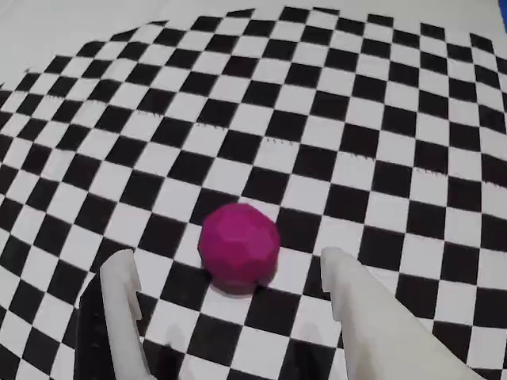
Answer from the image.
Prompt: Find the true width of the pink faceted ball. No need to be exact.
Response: 3 centimeters

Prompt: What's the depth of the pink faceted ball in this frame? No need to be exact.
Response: 16 centimeters

